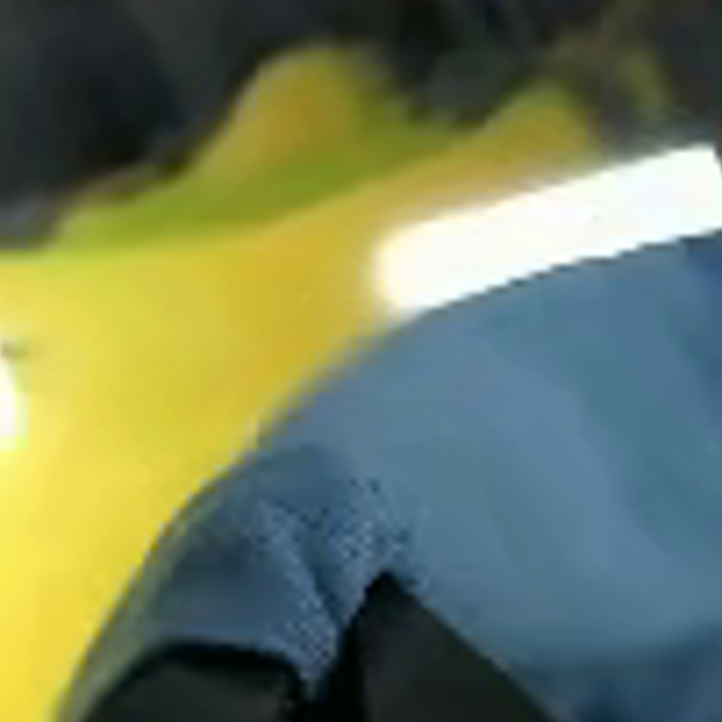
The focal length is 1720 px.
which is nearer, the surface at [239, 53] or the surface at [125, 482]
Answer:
The surface at [125, 482] is closer to the camera.
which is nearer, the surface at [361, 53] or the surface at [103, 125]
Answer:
The surface at [103, 125] is closer to the camera.
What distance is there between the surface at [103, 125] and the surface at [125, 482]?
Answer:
Around 0.132 m.
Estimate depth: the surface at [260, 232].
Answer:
About 0.626 m.
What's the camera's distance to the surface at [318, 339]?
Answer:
It's roughly 0.623 m from the lens.
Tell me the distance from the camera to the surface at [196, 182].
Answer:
It's about 0.616 m away.
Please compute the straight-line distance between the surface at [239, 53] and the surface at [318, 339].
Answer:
They're about 0.118 m apart.
